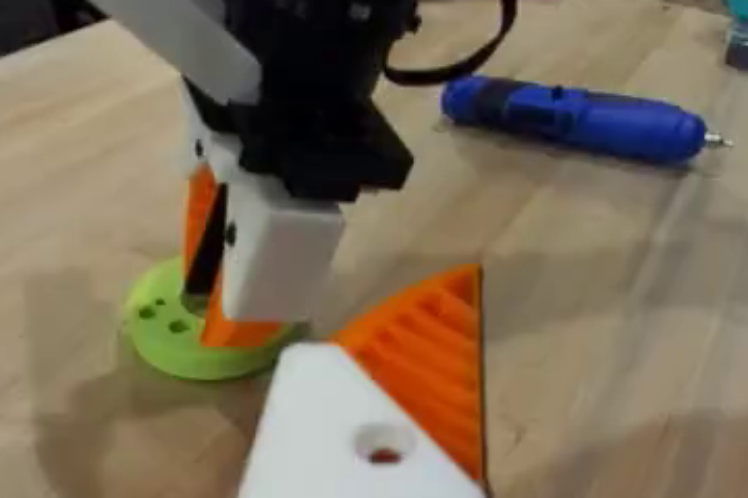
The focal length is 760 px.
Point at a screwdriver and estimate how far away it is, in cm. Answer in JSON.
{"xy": [605, 123], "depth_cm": 56.8}
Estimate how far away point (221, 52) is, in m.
0.246
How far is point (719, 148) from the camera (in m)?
0.630
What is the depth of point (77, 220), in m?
0.459
